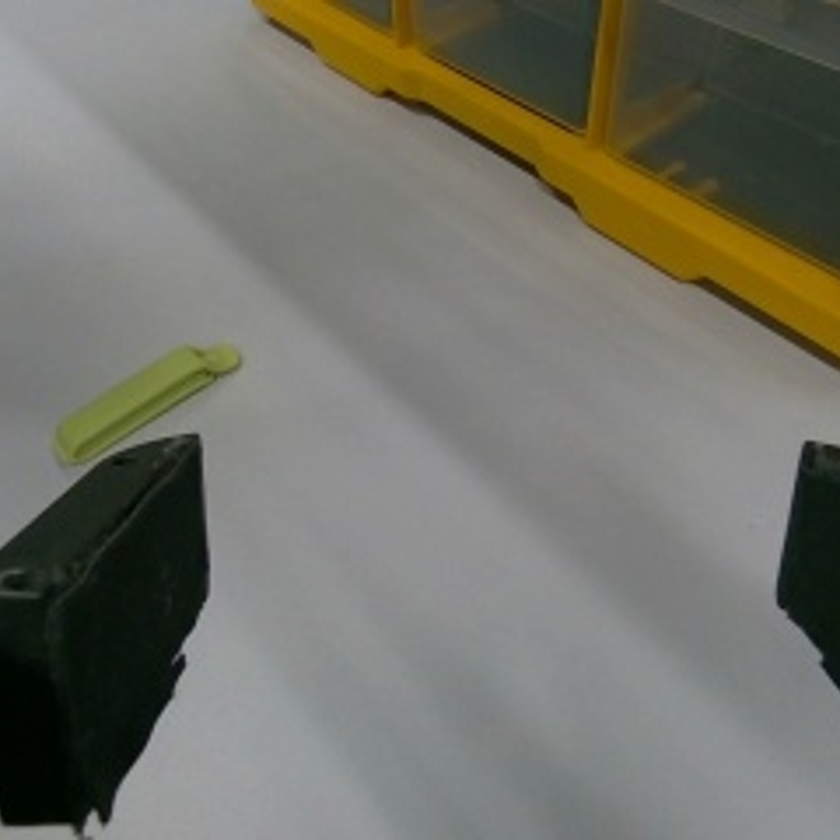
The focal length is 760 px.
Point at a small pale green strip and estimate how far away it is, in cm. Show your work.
Pixel: (148, 400)
Opposite edges: (58, 451), (226, 344)
Apparent size = √((226 − 58)² + (451 − 344)²) = 199 px
Actual size ≈ 6.7 cm
Depth = focal length × actual size / apparent size = 760 × 6.7 / 199 = 25.6 cm
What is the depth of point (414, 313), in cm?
28.3
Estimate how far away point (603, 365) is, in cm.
26.0
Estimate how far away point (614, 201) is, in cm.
28.8
